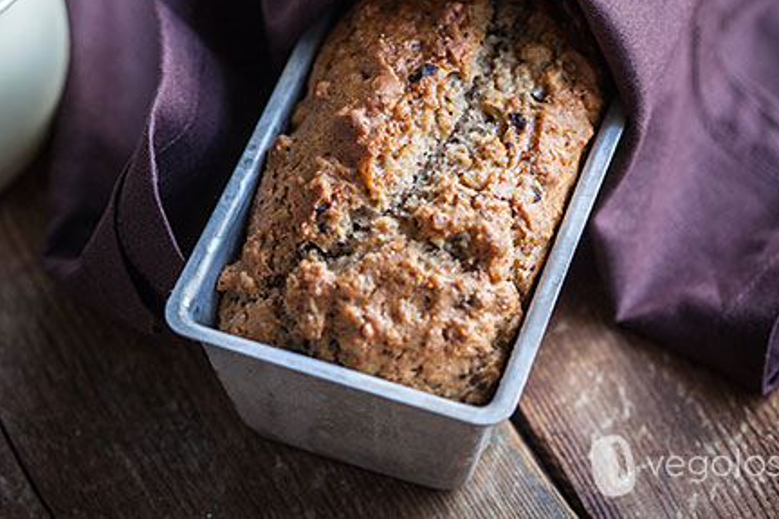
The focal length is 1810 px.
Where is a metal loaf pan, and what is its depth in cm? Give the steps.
Pixel: (336, 388)
Endpoints: (184, 269), (520, 391)
Size in the image = sqrt((520 - 184)^2 + (391 - 269)^2) = 357 px
Actual size ≈ 11.0 cm
Depth = focal length * actual size / size in the image = 1810 * 11.0 / 357 = 55.8 cm
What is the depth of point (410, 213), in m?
0.552
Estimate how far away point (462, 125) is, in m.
0.568
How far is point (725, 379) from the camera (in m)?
0.623
